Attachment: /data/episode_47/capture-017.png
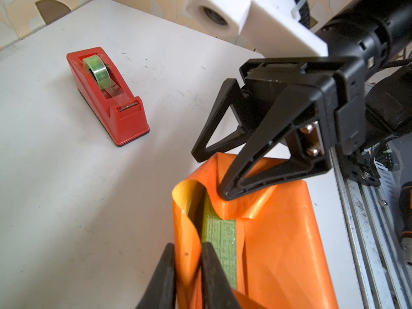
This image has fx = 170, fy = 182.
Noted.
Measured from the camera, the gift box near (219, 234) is 12 cm away.
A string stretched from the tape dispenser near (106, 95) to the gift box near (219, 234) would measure 25 cm.
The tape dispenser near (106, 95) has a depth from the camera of 25 cm.
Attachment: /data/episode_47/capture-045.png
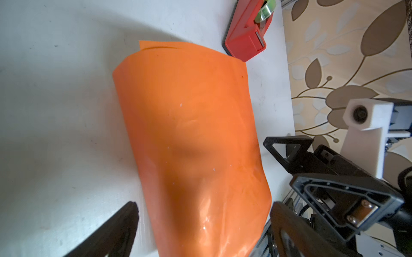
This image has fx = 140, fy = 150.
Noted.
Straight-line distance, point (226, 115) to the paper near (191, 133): 5 cm.
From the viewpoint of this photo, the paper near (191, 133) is 11 cm away.
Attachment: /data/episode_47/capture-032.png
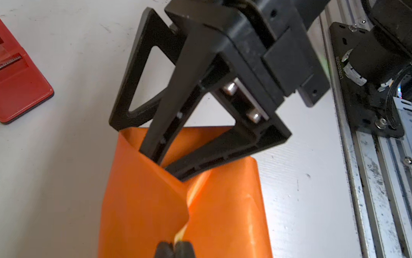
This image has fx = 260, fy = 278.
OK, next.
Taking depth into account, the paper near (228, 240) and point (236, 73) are 8 cm apart.
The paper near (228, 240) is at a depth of 14 cm.
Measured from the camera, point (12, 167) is 24 cm away.
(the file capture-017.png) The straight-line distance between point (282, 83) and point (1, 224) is 32 cm.
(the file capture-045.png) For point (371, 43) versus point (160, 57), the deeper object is point (371, 43).
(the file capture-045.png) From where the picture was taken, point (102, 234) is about 7 cm away.
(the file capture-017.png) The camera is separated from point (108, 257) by 19 cm.
